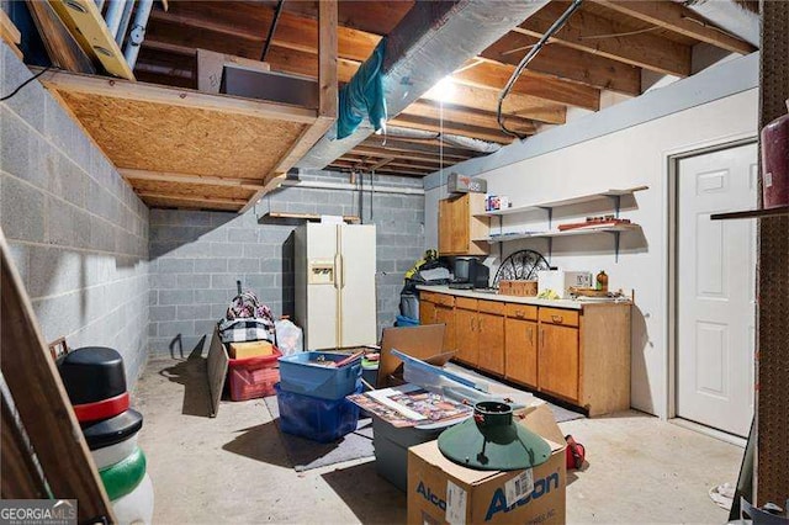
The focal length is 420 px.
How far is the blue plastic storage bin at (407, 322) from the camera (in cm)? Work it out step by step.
Endpoints: (394, 322), (419, 322)
Physical span ≈ 33.6 cm
Span in pixels = 419 − 394 = 25 px
Depth = focal length × physical span ÷ span in pixels = 420 × 33.6 ÷ 25 = 564.5 cm
